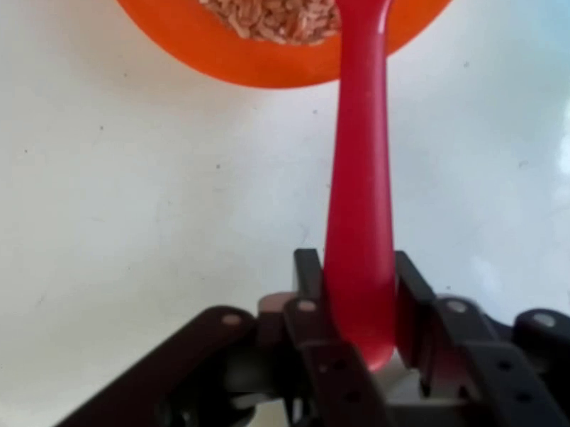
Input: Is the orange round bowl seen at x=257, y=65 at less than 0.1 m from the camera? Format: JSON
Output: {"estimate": false}
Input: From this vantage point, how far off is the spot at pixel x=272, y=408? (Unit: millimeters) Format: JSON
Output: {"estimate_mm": 269}
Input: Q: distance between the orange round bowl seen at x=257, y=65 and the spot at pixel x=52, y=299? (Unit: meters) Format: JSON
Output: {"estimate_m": 0.157}
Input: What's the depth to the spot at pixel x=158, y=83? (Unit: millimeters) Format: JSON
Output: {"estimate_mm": 212}
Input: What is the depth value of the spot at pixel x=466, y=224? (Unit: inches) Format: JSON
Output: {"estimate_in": 8.8}
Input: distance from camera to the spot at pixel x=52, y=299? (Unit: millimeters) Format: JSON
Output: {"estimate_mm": 255}
